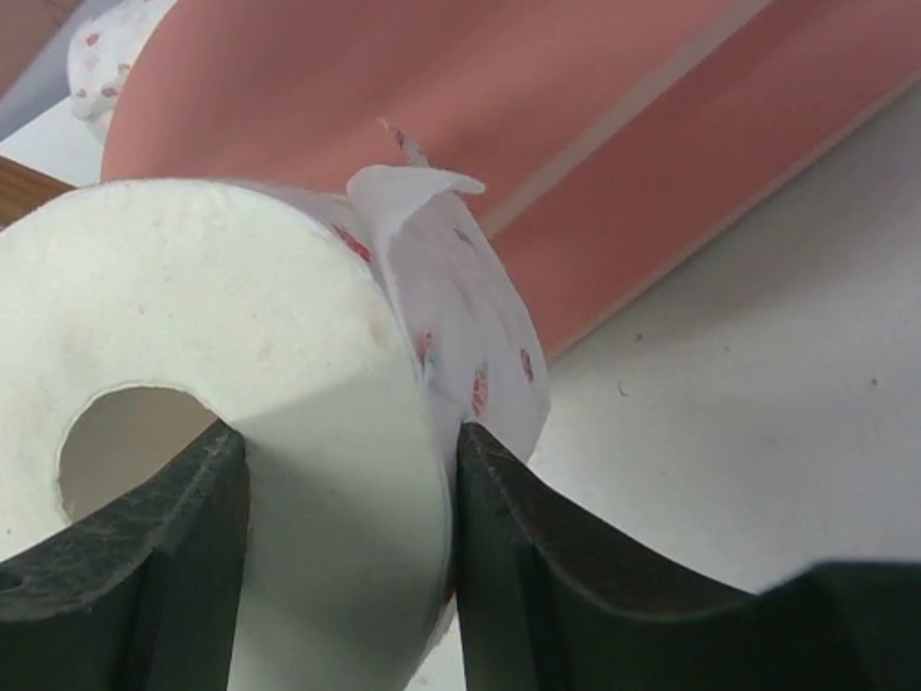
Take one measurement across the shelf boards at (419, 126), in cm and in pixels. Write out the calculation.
True size ≈ 32.6 cm
Endpoints: (114, 126), (856, 126)
Size in pixels = 856 - 114 = 742 px
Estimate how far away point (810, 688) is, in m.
0.03
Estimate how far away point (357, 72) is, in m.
0.29
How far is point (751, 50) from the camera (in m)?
0.38
